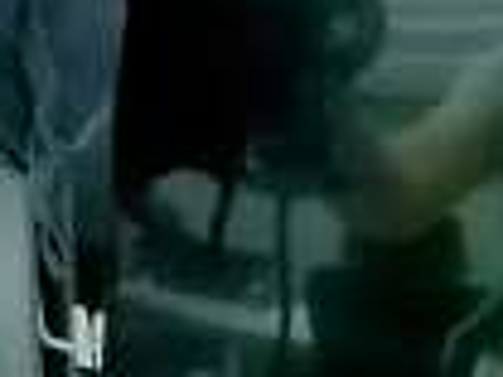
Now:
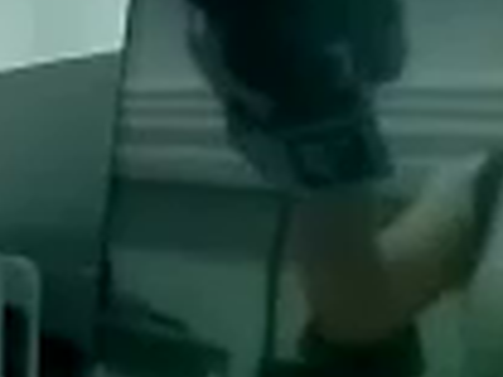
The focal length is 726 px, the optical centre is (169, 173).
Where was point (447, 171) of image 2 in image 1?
[484, 63]
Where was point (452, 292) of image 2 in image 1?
[494, 182]
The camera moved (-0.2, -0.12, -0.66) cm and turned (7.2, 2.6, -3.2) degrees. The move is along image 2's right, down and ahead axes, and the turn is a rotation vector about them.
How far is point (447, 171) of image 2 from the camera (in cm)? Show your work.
Match in image 1: (484, 63)
Lens distortion: too large to triangulate
Depth by eye ≈ 19.1 cm
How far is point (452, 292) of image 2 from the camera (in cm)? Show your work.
Match in image 1: (494, 182)
Lens distortion: too large to triangulate
Depth by eye ≈ 18.5 cm
